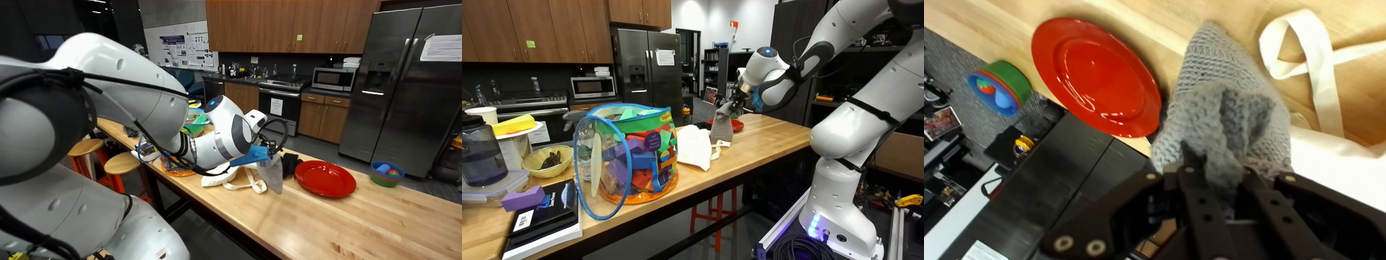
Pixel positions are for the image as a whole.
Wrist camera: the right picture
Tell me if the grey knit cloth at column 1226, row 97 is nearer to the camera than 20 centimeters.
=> yes
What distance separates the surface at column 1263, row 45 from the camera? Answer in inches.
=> 11 inches or so.
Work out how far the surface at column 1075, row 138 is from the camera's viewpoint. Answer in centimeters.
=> I'd estimate 241 centimeters.
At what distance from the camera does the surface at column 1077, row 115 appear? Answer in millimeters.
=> It's 560 millimeters away.
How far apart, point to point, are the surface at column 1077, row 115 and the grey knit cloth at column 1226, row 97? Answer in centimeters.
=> My estimate is 47 centimeters.
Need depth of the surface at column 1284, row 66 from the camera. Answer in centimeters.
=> I'd estimate 30 centimeters.
